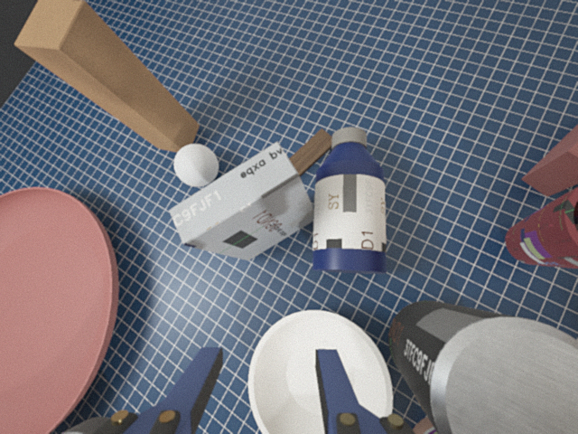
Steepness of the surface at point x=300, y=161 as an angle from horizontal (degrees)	0
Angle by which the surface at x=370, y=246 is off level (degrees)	32
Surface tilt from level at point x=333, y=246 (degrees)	22
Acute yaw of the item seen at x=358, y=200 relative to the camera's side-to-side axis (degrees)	87
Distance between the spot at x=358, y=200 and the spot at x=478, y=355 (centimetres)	11.5
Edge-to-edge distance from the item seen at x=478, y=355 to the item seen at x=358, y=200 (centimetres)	3.0
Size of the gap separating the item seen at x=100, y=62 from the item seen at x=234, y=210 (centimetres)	11.7
